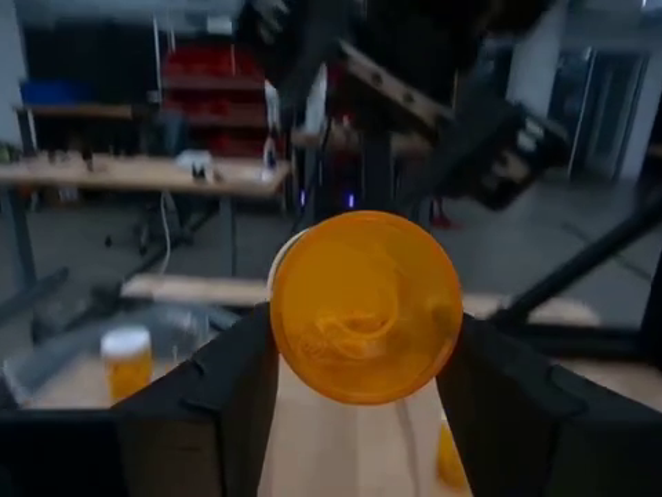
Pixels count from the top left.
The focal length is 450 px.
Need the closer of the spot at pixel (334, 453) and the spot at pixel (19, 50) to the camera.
The spot at pixel (334, 453) is the nearer one.
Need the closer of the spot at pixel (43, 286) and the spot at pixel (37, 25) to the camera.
The spot at pixel (43, 286) is the nearer one.
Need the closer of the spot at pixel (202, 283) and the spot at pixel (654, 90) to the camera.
The spot at pixel (202, 283) is the nearer one.
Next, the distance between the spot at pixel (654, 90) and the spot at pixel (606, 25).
roughly 0.88 m
